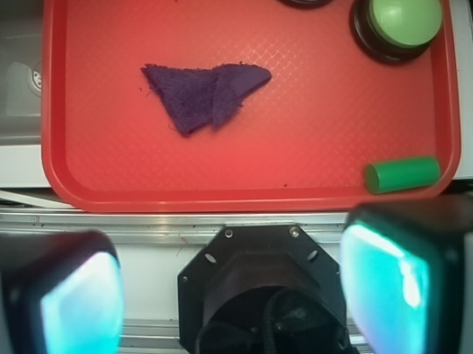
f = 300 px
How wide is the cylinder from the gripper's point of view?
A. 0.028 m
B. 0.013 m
A
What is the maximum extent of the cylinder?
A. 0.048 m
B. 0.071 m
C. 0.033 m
B
